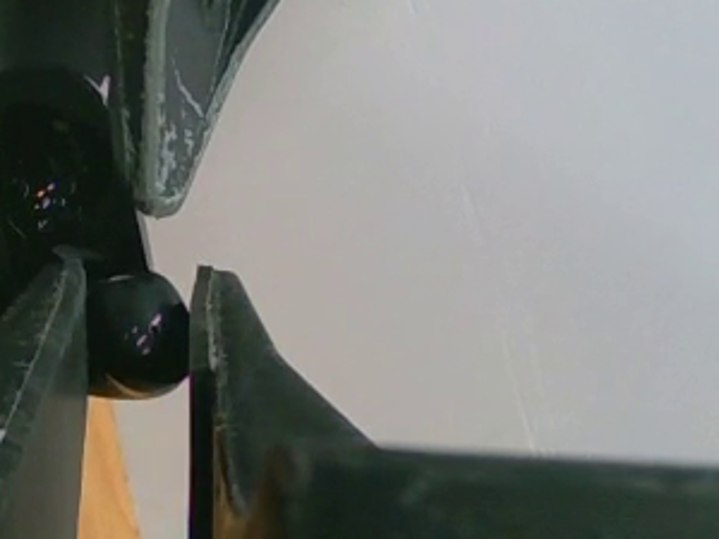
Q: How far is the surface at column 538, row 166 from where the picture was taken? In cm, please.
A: roughly 57.5cm
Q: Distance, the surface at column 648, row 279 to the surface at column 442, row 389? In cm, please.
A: roughly 12.1cm
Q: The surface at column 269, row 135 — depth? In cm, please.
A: roughly 60.3cm
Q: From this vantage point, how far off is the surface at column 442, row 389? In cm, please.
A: roughly 58.9cm
